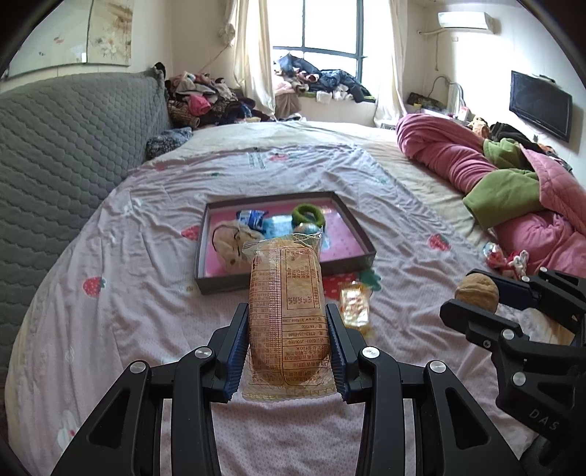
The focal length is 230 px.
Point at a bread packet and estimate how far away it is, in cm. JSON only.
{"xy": [288, 359], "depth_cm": 8.9}
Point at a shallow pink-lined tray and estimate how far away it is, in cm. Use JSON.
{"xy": [342, 242], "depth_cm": 43.2}
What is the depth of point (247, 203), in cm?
50.9
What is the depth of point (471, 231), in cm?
48.3
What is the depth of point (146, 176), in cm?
67.9
